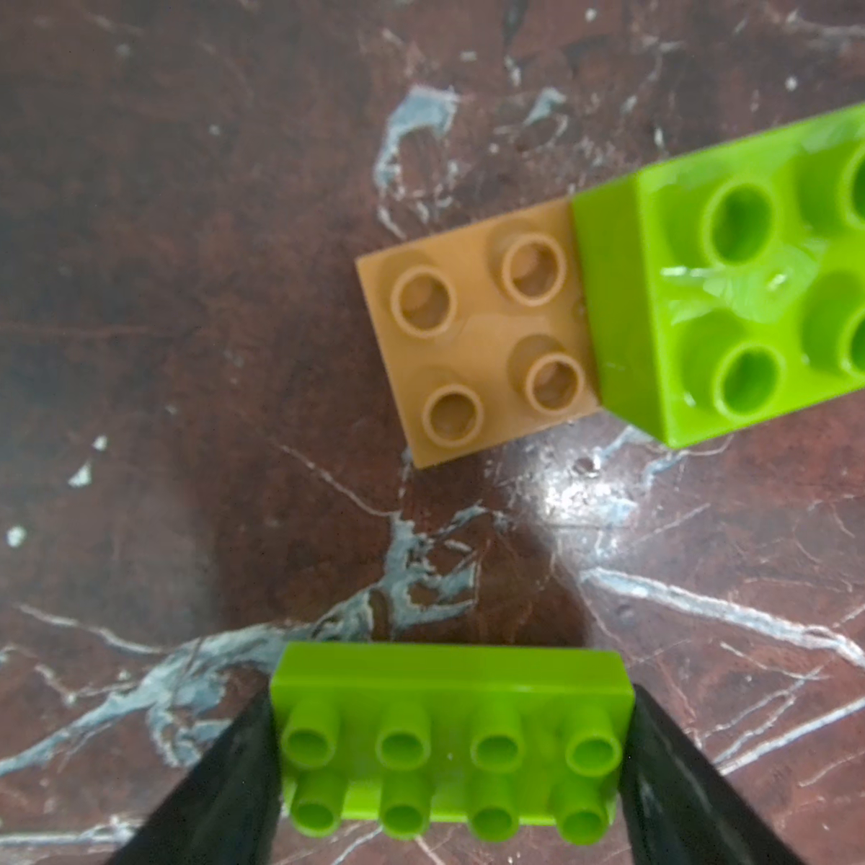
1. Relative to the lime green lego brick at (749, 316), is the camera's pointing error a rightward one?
no
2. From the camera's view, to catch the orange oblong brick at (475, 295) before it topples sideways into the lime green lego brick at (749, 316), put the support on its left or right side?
right
